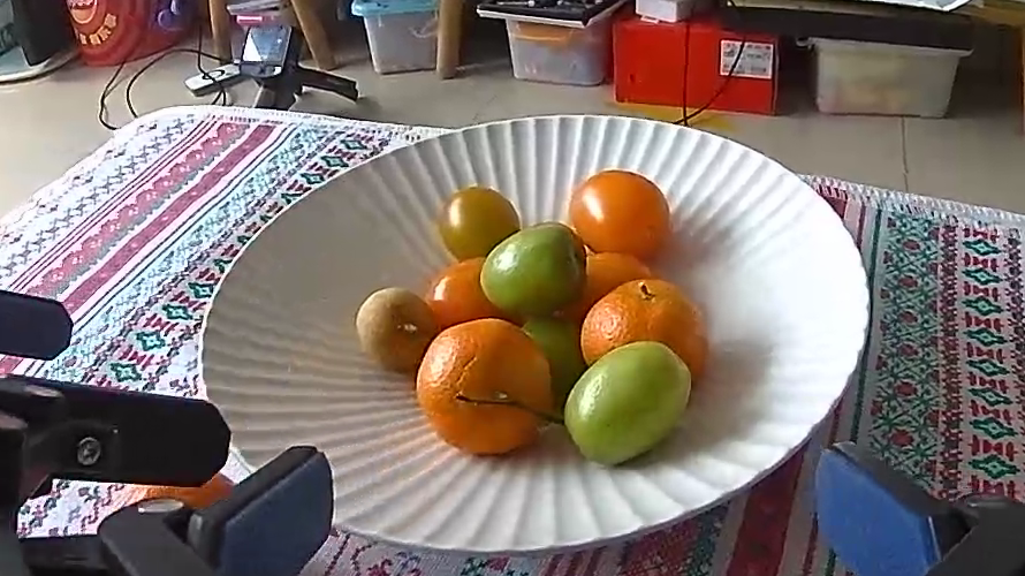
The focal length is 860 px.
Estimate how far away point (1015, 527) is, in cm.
8.2
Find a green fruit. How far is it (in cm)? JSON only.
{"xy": [628, 402], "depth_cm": 21.6}
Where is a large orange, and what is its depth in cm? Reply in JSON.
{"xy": [480, 387], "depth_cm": 22.6}
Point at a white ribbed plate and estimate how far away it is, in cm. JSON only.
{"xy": [768, 262], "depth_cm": 28.1}
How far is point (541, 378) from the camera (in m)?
0.233
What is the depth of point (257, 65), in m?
1.104
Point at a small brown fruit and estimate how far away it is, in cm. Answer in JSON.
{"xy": [397, 325], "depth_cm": 26.5}
